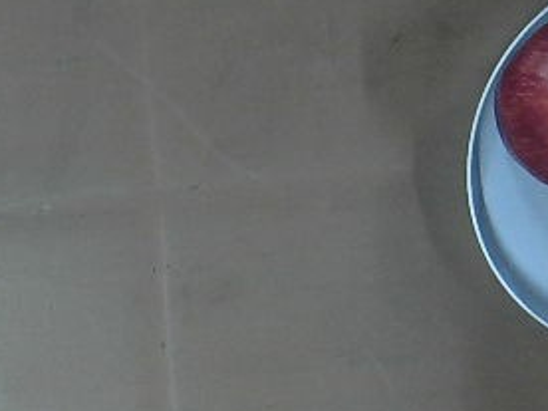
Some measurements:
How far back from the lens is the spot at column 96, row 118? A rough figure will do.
0.43 m
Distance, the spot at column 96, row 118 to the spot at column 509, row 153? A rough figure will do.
0.19 m
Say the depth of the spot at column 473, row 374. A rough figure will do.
0.47 m
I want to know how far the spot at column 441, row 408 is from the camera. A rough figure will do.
0.47 m
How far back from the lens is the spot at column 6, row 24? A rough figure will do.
0.42 m
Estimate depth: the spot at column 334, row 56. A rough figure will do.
0.45 m
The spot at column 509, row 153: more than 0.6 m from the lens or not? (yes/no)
no
